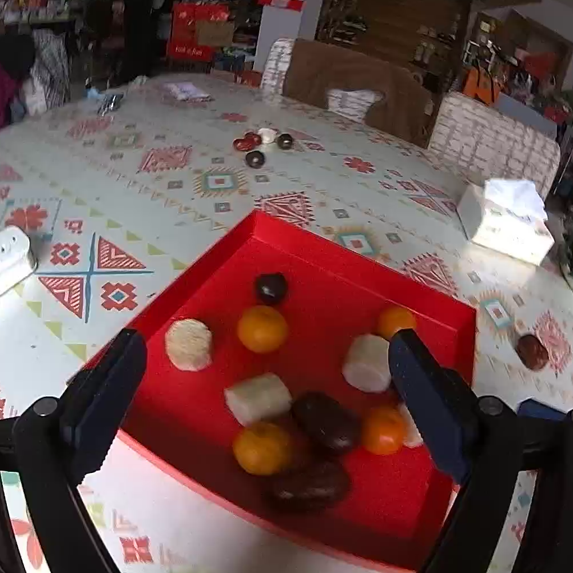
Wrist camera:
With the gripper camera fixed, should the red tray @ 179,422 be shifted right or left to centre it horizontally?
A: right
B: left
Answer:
A
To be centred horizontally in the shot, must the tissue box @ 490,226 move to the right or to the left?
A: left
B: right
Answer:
A
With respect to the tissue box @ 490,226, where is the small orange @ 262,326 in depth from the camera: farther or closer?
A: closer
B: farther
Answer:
A
